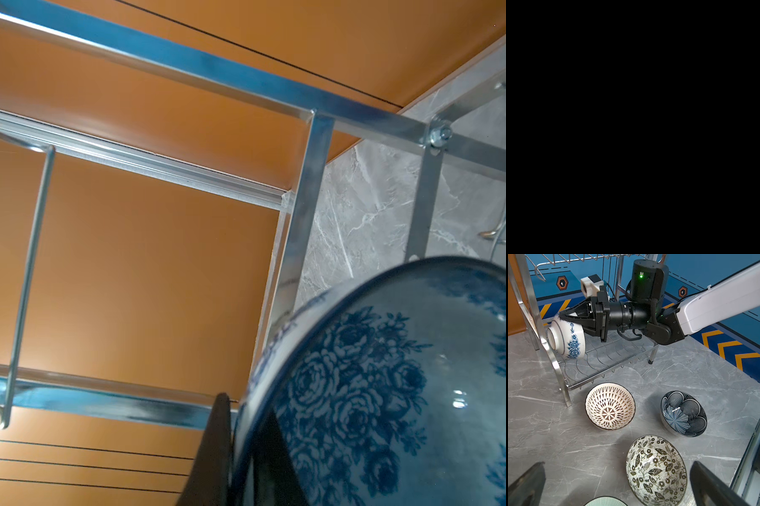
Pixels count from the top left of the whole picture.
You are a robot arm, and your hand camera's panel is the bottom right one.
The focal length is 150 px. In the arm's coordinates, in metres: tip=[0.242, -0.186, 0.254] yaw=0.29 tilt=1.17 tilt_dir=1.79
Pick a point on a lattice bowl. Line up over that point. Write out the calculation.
Lattice bowl: at (610, 405)
Spot straight below the gripper: (599, 499)
Gap right in the picture ≈ 0.013 m
Gap up in the picture ≈ 0.188 m
Picture right, in the arm's axes = (cos(yaw), sin(yaw)) = (cos(0.29), sin(0.29)) = (0.958, 0.286)
Picture up, in the arm's axes = (-sin(yaw), cos(yaw)) = (-0.286, 0.958)
Move = gap right · picture right + gap up · picture up = 0.013 · (0.958, 0.286) + 0.188 · (-0.286, 0.958) = (-0.041, 0.184) m
New position = tip + move = (0.242, -0.186) + (-0.041, 0.184) = (0.201, -0.002) m
Length of the move = √((-0.041)² + 0.184²) = 0.189 m
Lined up before the move (within 0.02 m)? 0.189 ≥ 0.02, so no
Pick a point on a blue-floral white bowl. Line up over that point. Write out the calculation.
Blue-floral white bowl: at (570, 341)
Spot straight below the gripper: (599, 499)
Gap right in the picture ≈ -0.091 m
Gap up in the picture ≈ 0.258 m
Picture right, in the arm's axes = (cos(yaw), sin(yaw)) = (cos(0.29), sin(0.29)) = (0.958, 0.286)
Picture up, in the arm's axes = (-sin(yaw), cos(yaw)) = (-0.286, 0.958)
Move = gap right · picture right + gap up · picture up = -0.091 · (0.958, 0.286) + 0.258 · (-0.286, 0.958) = (-0.161, 0.221) m
New position = tip + move = (0.242, -0.186) + (-0.161, 0.221) = (0.081, 0.035) m
Length of the move = √((-0.161)² + 0.221²) = 0.273 m
Lined up before the move (within 0.02 m)? 0.273 ≥ 0.02, so no
